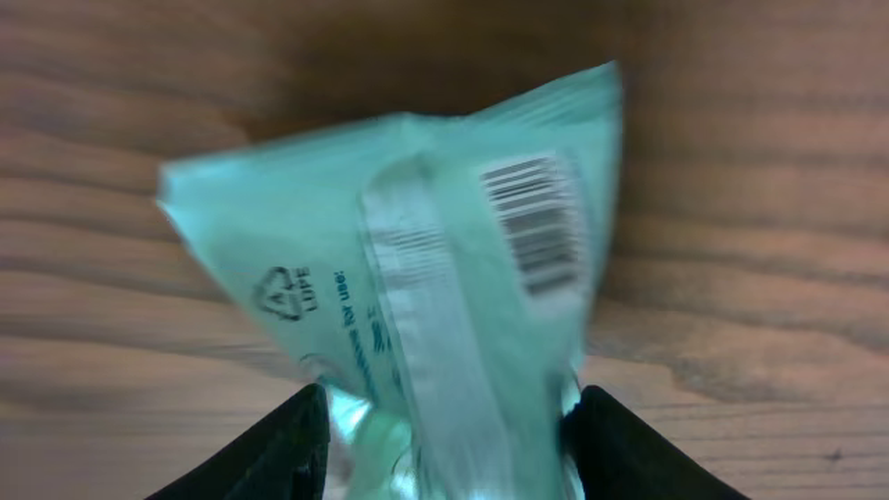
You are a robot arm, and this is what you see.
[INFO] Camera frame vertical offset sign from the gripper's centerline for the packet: up
